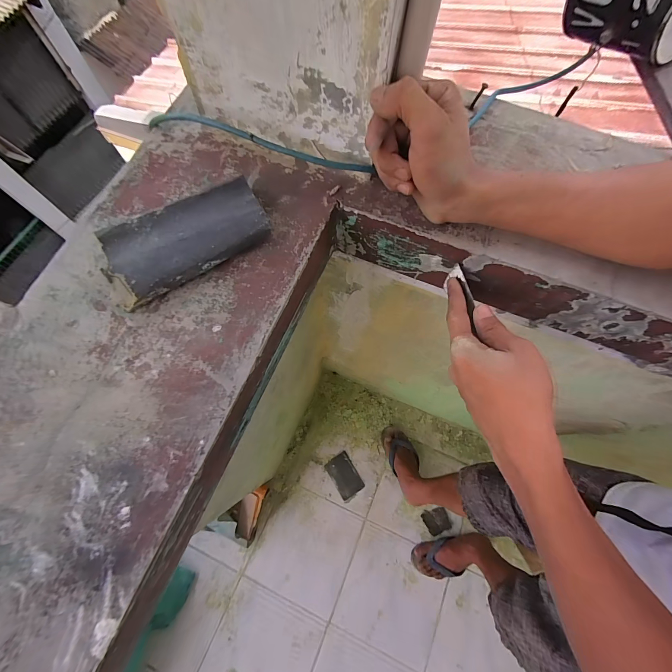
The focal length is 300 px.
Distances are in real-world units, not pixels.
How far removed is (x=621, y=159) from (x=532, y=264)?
0.184 meters

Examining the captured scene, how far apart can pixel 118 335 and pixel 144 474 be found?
11.5cm

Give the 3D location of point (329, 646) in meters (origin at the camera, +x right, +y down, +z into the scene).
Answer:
(-0.020, 0.915, 0.887)

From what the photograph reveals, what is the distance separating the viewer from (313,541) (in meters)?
0.985

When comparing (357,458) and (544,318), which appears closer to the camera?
(544,318)

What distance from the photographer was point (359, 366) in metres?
0.946

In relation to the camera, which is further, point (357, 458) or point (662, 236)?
point (357, 458)

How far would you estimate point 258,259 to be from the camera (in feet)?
0.918

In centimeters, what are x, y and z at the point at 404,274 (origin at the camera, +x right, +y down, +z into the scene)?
(8.4, -7.5, 36.7)

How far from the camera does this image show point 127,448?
225mm

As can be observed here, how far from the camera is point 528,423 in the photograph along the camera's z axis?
0.222m

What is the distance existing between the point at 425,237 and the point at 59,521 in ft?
1.209

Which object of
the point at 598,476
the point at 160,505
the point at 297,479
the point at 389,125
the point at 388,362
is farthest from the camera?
the point at 297,479

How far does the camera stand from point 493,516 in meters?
0.589

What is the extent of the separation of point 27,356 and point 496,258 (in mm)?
414

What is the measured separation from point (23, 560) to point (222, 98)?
0.400 metres

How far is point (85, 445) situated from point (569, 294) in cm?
43.6

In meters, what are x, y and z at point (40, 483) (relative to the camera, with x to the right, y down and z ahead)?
(-0.211, 0.105, 0.215)

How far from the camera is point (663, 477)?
2.330 feet

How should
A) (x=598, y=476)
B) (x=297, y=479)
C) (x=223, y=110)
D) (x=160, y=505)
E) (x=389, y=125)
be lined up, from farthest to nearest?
(x=297, y=479)
(x=598, y=476)
(x=223, y=110)
(x=389, y=125)
(x=160, y=505)

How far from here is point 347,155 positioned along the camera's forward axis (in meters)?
0.297

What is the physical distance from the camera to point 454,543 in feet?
3.080
